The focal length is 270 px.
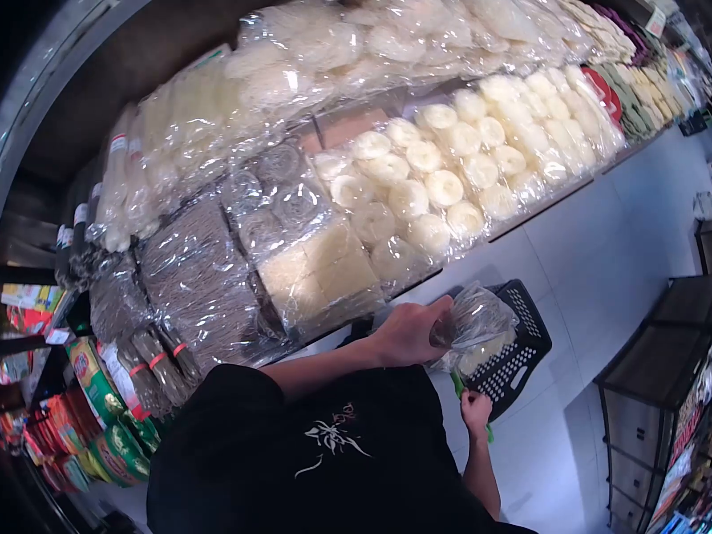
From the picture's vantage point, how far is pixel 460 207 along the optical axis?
2.024 feet

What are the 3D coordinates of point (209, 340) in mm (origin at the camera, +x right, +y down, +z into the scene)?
(-349, 168, 563)

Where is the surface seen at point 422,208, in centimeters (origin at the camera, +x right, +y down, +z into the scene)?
(15.3, -13.6, 61.0)

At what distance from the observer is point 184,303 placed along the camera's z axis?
531mm

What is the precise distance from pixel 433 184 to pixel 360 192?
0.177m

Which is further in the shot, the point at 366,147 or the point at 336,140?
the point at 336,140

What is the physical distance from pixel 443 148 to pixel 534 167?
251 millimetres

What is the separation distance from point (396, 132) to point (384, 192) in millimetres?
180

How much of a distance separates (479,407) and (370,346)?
16.77 inches

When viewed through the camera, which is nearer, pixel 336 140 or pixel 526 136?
pixel 526 136

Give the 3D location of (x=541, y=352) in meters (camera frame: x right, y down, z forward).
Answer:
(0.801, 0.372, 0.952)

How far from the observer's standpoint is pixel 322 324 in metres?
0.648

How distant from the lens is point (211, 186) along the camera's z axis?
1.836ft

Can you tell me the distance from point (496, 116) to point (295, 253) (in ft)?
2.123

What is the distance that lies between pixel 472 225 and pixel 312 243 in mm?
373

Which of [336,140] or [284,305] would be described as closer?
[284,305]

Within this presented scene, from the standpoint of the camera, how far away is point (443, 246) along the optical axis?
61.2cm

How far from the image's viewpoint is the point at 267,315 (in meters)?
0.617

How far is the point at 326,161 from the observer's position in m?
0.640

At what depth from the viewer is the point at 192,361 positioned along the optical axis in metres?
0.580

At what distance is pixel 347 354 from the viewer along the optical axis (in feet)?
1.155
